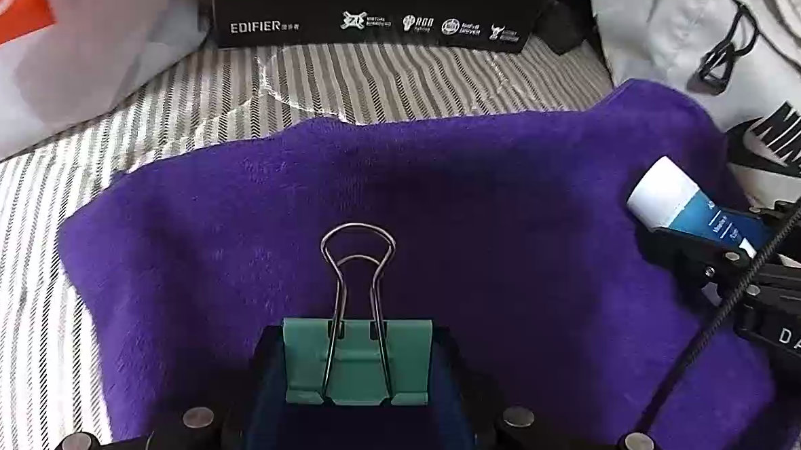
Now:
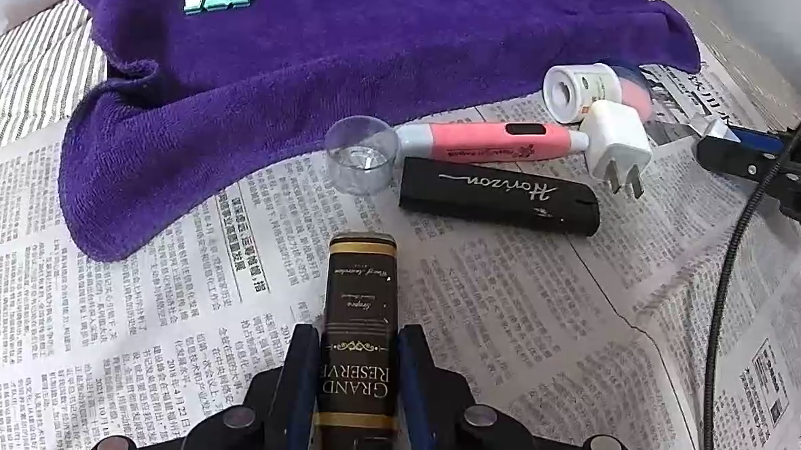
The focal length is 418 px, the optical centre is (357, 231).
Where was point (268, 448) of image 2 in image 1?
on the gripper
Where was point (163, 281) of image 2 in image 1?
out of view
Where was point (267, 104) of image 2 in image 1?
out of view
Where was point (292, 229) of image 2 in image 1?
out of view
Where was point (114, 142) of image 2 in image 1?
out of view
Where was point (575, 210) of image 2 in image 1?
out of view
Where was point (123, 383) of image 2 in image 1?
out of view
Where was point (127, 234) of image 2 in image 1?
out of view
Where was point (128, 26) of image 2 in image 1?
out of view
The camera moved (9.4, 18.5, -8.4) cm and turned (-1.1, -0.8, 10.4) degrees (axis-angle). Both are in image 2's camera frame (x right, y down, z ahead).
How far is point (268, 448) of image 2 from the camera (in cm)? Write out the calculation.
Same point in image 1: it moves with the camera, so can't triangulate
Depth by eye ~ 7.0 cm
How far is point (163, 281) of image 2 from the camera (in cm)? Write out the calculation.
Same point in image 1: out of view, so can't triangulate
Depth by eye ~ 13.6 cm
